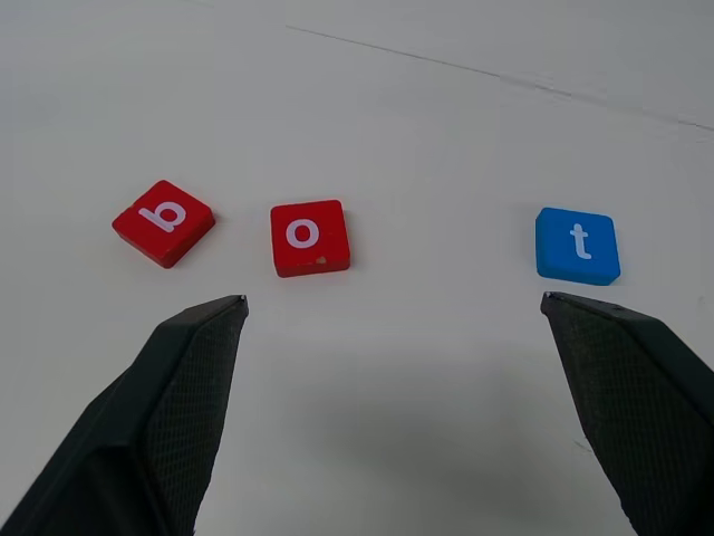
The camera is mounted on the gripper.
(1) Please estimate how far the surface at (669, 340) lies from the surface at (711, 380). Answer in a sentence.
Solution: As the crow flies, the surface at (669, 340) to the surface at (711, 380) is 9 millimeters.
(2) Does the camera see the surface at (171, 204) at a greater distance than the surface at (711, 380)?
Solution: yes
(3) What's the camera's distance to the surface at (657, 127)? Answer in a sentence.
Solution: The distance from the camera to the surface at (657, 127) is 238 millimeters.
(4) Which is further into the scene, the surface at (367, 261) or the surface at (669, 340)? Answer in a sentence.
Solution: Looking at the surface at (367, 261) and the surface at (669, 340), the one further back is the surface at (367, 261).
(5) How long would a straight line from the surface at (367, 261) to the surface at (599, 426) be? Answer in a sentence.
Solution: distance from the surface at (367, 261) to the surface at (599, 426) is roughly 115 millimeters
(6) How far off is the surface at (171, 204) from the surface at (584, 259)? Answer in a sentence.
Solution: From the surface at (584, 259) to the surface at (171, 204) it is 172 millimeters.
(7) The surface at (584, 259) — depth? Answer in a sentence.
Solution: From where the picture was taken, the surface at (584, 259) is about 176 millimeters away.
